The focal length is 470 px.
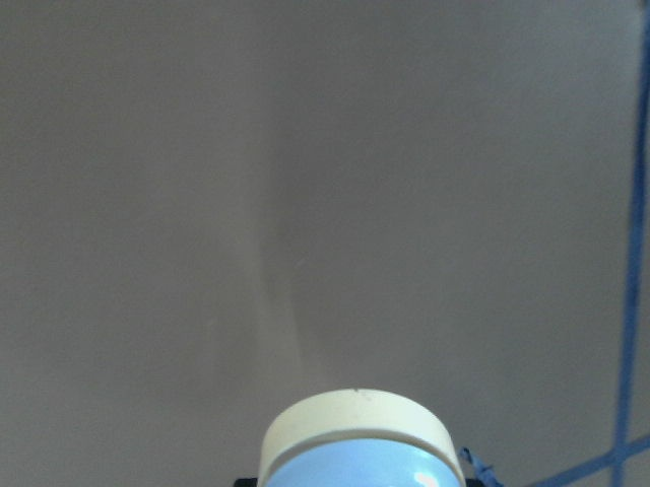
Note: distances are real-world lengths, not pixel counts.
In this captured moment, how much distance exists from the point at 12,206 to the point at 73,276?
3.0 cm

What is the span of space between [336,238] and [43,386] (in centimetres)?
12.2

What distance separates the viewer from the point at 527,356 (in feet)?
0.802

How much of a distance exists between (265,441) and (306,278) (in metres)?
0.074

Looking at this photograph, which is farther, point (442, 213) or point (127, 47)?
point (442, 213)

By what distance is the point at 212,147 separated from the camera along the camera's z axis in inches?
6.73

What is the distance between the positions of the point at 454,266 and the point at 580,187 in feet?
0.255

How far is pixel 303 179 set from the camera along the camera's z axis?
18.4 centimetres

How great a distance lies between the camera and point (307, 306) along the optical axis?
0.195m

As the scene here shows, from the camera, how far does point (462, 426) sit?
0.786ft

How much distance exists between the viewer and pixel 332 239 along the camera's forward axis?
19.3cm

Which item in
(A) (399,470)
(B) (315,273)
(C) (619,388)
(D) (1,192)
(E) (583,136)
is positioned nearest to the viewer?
(A) (399,470)

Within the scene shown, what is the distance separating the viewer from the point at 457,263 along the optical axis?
8.64 inches

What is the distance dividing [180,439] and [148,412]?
0.059ft

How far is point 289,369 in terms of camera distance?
0.653 ft

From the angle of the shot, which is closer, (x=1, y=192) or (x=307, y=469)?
(x=307, y=469)

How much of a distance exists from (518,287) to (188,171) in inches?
6.48

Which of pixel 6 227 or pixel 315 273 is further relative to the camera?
pixel 315 273

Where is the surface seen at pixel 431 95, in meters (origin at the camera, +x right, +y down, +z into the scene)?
(0.043, -0.061, 0.193)

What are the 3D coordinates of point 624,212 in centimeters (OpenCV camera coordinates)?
(15.5, -1.8, 24.4)

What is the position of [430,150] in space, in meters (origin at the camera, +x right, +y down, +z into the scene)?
(0.044, -0.040, 0.198)

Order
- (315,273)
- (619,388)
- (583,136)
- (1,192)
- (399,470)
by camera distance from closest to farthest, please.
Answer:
(399,470) < (1,192) < (315,273) < (583,136) < (619,388)

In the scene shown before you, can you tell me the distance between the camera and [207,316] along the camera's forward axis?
183 mm
